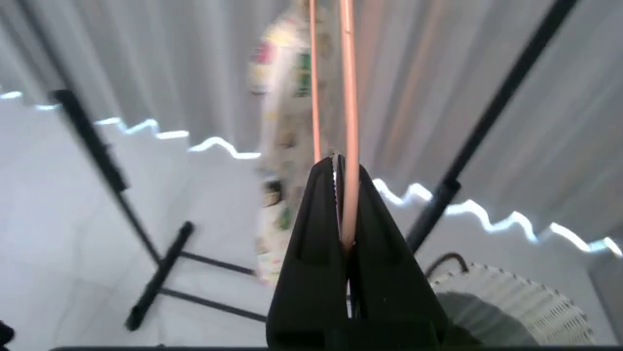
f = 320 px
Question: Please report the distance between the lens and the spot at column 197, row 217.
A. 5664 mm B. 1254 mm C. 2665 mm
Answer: B

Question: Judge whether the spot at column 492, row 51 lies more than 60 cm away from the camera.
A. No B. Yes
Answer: B

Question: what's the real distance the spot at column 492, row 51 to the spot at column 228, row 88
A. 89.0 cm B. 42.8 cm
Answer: A

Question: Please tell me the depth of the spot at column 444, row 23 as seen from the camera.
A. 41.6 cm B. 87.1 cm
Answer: B

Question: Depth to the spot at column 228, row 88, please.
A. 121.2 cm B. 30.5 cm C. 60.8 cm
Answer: A

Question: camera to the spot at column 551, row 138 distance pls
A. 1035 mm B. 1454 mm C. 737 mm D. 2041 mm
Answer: A

